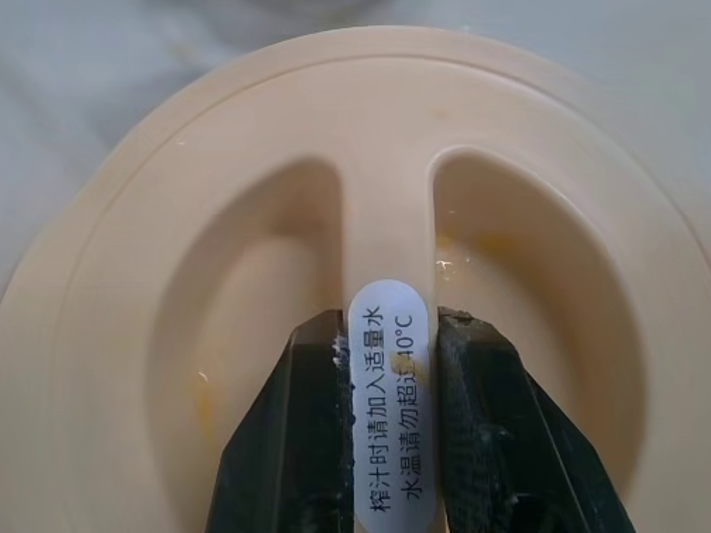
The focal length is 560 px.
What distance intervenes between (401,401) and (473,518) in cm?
2.1

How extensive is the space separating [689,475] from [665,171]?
0.06m

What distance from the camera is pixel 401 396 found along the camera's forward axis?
85mm

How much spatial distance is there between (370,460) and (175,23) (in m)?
0.15

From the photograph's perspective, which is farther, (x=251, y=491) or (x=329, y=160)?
(x=329, y=160)

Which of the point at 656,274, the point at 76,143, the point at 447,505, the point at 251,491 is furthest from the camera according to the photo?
the point at 76,143

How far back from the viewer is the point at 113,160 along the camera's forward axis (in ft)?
0.36

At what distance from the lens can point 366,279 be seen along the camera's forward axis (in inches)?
3.67

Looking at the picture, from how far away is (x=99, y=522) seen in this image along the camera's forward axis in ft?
0.30

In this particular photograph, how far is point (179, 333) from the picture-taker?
109 millimetres

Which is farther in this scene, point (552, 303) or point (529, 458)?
point (552, 303)

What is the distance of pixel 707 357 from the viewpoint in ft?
0.33

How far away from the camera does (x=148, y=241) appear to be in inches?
4.12

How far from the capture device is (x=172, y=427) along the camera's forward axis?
0.10 meters

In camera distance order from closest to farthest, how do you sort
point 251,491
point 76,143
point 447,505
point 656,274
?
point 251,491
point 447,505
point 656,274
point 76,143

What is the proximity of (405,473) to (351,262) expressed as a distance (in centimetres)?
3.5

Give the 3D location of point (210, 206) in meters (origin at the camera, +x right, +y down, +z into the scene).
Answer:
(-0.028, -0.012, 0.107)

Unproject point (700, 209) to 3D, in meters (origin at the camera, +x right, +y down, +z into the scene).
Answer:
(0.066, -0.011, 0.109)

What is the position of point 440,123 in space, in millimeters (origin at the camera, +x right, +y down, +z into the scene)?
(17, -28, 110)

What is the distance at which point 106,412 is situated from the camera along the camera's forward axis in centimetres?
9.7

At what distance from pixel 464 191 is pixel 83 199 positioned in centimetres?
7.6

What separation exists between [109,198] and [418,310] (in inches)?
2.51

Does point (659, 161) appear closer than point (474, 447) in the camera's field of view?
No
